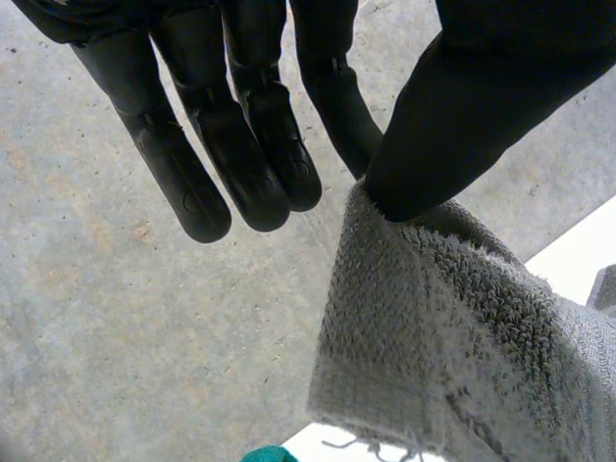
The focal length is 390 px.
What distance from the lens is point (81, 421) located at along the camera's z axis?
0.563 metres

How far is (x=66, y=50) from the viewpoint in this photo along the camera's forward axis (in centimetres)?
60.2

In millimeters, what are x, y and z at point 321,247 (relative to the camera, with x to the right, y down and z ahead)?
(23, 29, 660)

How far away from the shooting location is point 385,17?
724mm

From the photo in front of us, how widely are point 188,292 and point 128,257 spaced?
0.349 ft

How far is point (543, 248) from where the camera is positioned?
2.457 feet

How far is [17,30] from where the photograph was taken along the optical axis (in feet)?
1.935

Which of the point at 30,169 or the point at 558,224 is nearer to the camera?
the point at 30,169

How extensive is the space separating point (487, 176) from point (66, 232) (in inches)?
29.10

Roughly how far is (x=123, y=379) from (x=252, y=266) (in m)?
0.258

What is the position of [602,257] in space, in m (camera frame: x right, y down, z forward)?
(0.455, 0.041, 0.586)

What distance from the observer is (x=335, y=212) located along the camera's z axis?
2.205ft

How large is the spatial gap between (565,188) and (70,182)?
0.908 metres

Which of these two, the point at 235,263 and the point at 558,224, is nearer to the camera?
the point at 235,263

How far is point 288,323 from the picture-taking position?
0.638m

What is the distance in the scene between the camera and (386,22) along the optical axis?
2.376ft

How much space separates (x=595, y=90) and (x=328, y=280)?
71.1 centimetres

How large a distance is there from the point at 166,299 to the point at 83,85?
1.180 ft

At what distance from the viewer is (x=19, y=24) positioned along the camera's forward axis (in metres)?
0.592

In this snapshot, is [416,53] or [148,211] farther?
[416,53]

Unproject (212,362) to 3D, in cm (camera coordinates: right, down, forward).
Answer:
(-15.2, 20.8, 60.7)
